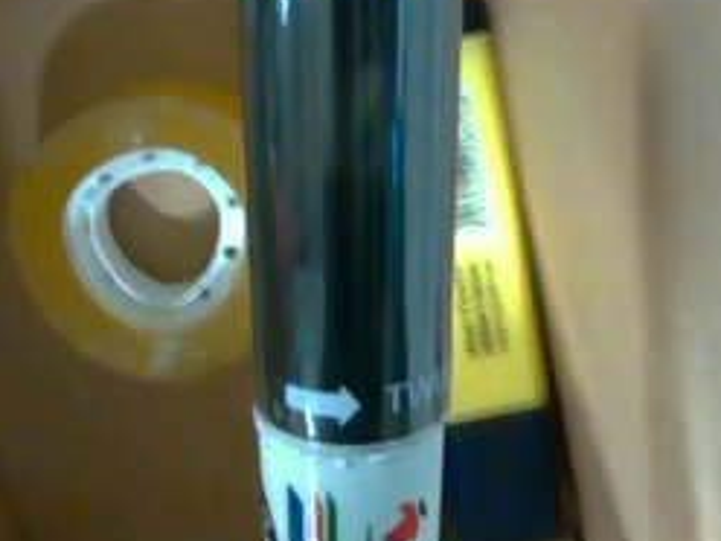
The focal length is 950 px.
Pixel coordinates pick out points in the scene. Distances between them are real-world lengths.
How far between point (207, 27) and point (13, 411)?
0.097m

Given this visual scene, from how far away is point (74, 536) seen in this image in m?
0.225

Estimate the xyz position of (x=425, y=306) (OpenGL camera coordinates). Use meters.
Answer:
(0.005, -0.003, -0.067)

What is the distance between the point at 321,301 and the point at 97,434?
16.6cm

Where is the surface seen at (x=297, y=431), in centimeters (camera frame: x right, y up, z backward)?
(-0.5, -1.2, -6.9)

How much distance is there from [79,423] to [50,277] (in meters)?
0.043

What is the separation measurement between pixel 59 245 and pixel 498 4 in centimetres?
9.5

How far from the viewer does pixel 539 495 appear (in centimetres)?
20.8

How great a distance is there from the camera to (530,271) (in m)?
0.192

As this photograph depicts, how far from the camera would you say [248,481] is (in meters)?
0.221

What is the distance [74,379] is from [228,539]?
0.054m

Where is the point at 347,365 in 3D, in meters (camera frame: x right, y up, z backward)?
(-0.001, -0.007, -0.066)

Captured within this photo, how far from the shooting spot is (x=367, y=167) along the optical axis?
62 mm

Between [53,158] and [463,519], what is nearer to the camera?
[53,158]

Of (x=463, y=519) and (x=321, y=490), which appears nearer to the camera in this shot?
(x=321, y=490)

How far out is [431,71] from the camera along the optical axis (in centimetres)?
6.3

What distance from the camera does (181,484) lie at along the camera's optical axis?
221mm

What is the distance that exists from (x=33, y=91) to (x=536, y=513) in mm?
140

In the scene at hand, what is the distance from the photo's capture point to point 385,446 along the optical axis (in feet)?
0.224

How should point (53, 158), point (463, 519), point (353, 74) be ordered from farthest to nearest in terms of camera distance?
point (463, 519) → point (53, 158) → point (353, 74)

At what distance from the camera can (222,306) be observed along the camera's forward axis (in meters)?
0.198

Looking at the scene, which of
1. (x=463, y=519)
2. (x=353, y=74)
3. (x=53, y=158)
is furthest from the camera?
(x=463, y=519)
